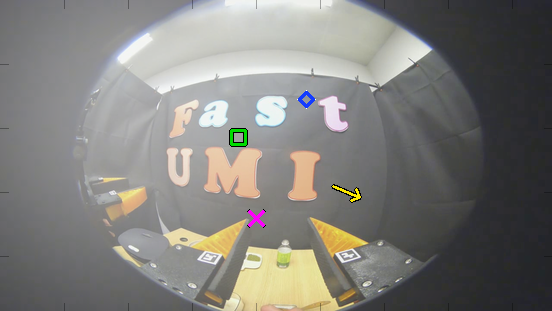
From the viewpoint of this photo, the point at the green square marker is 79.4 cm away.
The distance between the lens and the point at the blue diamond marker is 82.2 cm.
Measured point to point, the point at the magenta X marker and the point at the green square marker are 55.5 cm apart.
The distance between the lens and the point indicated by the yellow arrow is 69.3 cm.
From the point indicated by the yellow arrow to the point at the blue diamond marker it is 77.2 cm.
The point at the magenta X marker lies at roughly 73.2 cm from the camera.
